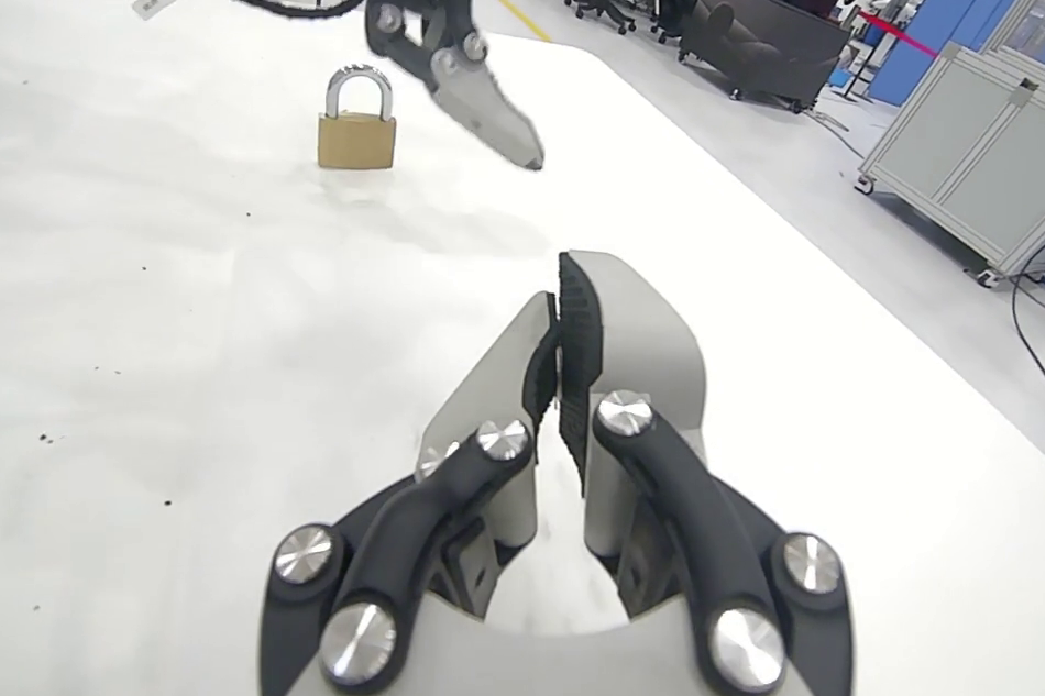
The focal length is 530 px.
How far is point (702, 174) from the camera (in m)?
0.490
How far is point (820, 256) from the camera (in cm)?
42.6
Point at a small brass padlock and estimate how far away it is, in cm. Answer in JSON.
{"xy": [349, 139], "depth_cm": 32.0}
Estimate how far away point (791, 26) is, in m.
3.602
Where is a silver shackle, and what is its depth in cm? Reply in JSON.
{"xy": [354, 70], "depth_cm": 30.5}
